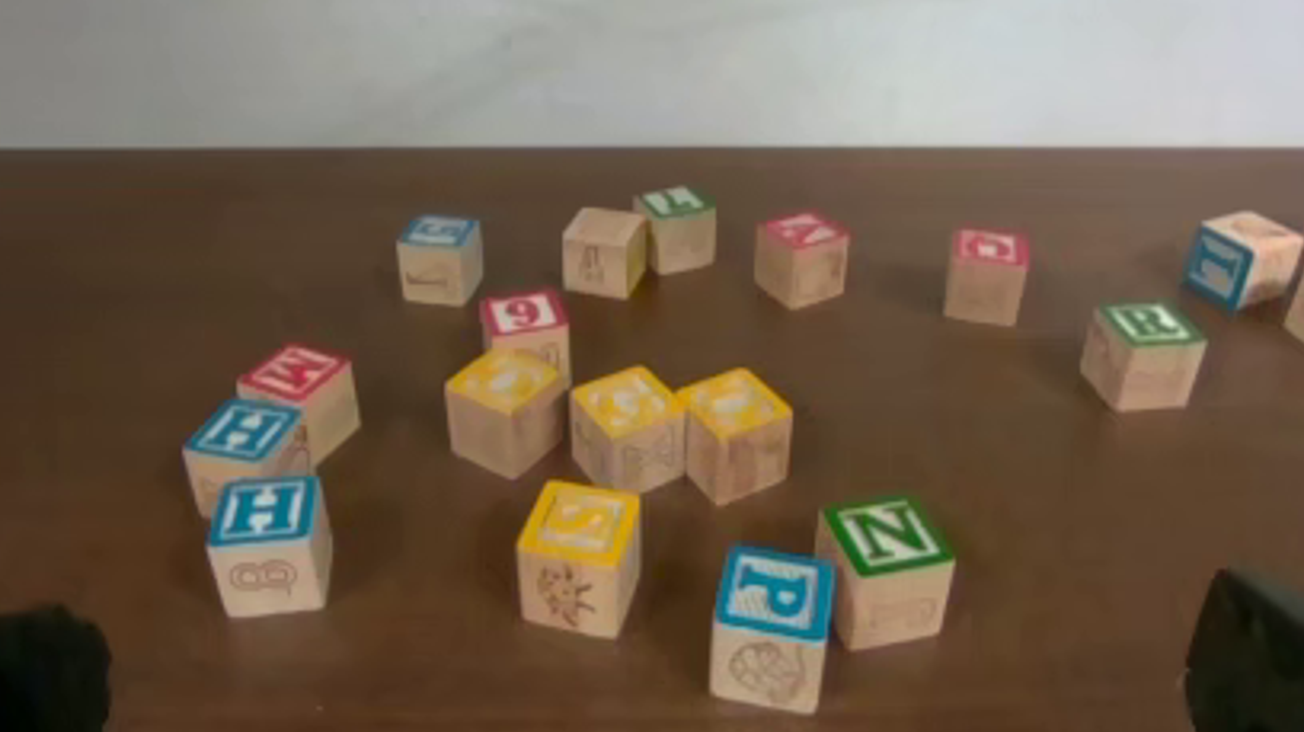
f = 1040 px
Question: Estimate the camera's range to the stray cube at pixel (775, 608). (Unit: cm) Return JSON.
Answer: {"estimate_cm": 27.8}

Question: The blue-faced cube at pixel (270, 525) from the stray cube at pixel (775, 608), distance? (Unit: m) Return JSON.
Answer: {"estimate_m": 0.148}

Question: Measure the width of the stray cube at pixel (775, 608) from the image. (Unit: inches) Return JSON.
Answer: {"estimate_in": 1.1}

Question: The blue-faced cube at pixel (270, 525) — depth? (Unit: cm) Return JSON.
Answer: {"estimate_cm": 30.6}

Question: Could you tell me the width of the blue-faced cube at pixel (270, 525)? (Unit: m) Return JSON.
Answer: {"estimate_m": 0.034}

